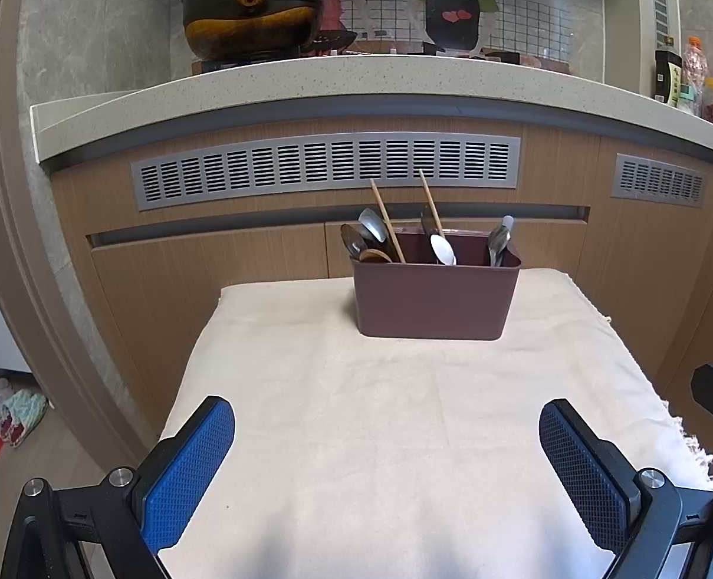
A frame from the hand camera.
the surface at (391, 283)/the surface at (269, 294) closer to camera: The surface at (391, 283).
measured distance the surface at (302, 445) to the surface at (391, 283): 0.19 m.
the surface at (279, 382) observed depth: 0.38 m.
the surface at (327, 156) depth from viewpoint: 0.48 m.
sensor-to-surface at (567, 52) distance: 0.81 m.
